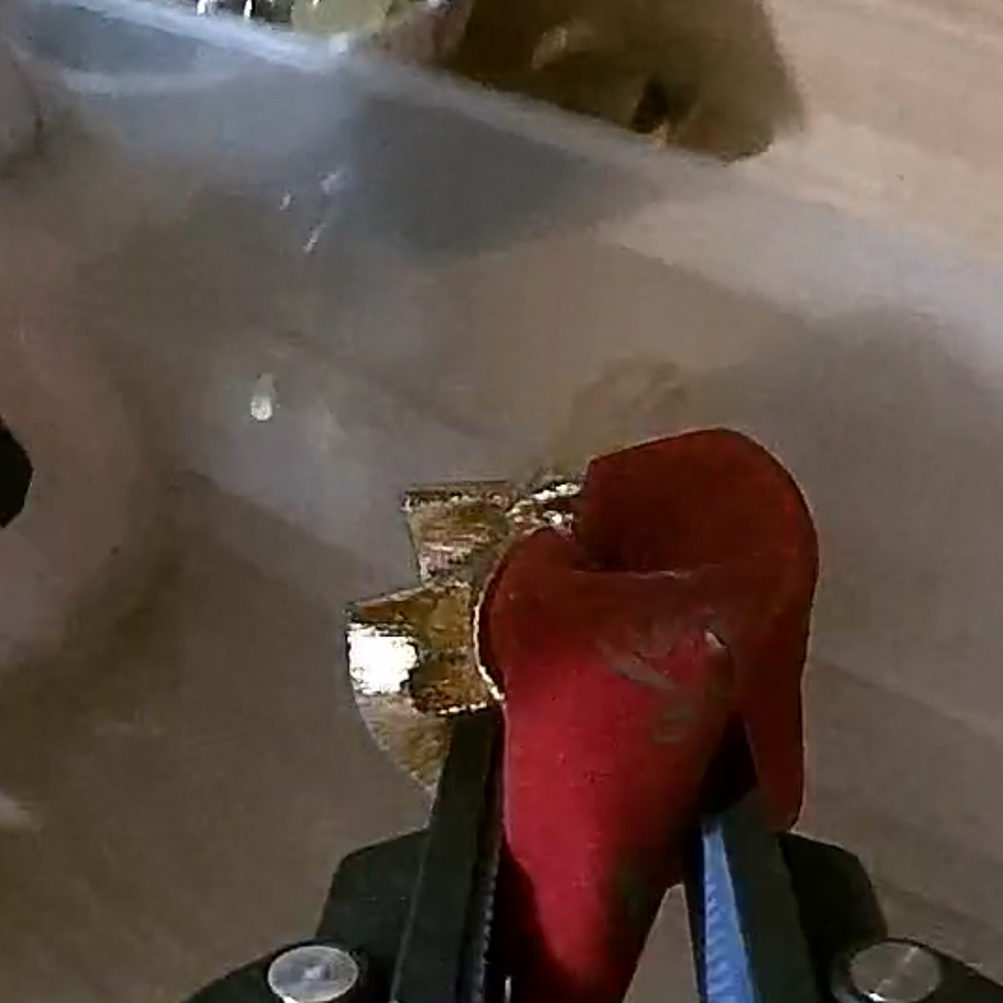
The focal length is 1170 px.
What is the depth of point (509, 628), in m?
0.104
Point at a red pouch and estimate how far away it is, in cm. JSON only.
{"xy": [648, 678], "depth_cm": 9.8}
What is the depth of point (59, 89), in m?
0.202
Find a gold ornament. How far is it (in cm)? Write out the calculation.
Position in the image: (444, 624)
Endpoints: (381, 747), (491, 483)
Size in the image = sqrt((491 - 381)^2 + (747 - 483)^2) = 286 px
True size: about 3.2 cm
Depth = focal length * true size / size in the image = 1170 * 3.2 / 286 = 13.1 cm
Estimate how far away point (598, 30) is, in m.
0.260
